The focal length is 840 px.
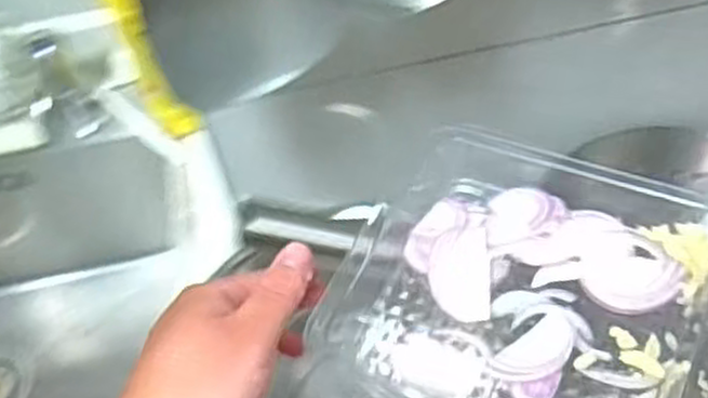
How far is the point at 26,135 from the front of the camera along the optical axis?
850mm

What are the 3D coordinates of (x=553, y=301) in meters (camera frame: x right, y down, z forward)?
(0.107, 0.055, 0.444)

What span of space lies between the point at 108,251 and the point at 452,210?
2.421 feet

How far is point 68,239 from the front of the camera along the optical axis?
110.0cm

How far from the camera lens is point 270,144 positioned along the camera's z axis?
58.5cm

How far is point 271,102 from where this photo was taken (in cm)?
57.1

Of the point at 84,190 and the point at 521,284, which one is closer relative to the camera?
the point at 521,284

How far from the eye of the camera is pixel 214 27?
392 millimetres

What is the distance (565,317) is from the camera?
431 mm

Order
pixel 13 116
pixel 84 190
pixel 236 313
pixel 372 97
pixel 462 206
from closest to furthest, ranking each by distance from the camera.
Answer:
1. pixel 236 313
2. pixel 462 206
3. pixel 372 97
4. pixel 13 116
5. pixel 84 190

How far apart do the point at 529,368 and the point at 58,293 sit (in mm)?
717

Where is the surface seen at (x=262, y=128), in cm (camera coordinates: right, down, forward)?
(-6.2, -4.8, 58.1)

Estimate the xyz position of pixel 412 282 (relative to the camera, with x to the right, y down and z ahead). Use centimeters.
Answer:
(3.2, 4.7, 46.3)

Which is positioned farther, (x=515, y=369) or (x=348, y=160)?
(x=348, y=160)

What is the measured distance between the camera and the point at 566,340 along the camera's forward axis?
1.387 ft

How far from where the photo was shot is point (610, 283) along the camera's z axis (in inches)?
17.25

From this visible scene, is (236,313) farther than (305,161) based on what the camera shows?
No

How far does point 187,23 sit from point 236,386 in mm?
165

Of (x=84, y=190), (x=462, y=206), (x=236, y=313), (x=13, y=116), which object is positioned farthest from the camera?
(x=84, y=190)

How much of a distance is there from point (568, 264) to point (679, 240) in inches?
2.37

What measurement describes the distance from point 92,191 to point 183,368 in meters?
0.754

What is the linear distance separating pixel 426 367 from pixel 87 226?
2.514 feet

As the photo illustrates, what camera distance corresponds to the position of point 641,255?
44.4cm
